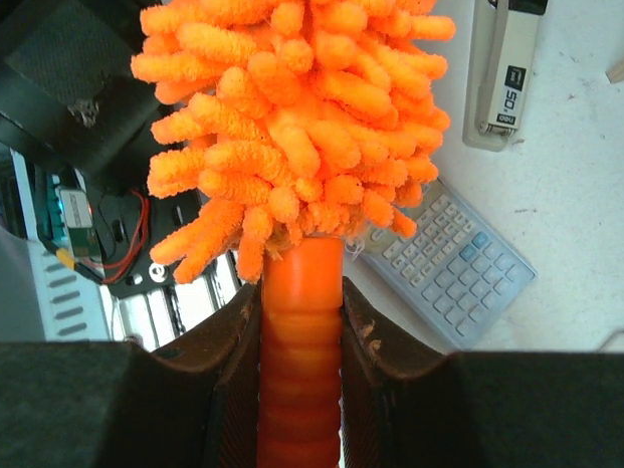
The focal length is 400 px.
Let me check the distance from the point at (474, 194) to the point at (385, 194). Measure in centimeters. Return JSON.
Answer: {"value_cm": 21.6}
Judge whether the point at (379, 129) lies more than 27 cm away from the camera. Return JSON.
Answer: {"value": false}
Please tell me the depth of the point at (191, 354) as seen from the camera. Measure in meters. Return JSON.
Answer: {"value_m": 0.074}
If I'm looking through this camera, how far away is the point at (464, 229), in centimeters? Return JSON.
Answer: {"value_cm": 27.6}
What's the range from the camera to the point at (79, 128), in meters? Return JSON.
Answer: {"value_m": 0.158}
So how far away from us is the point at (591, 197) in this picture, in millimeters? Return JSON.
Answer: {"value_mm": 307}
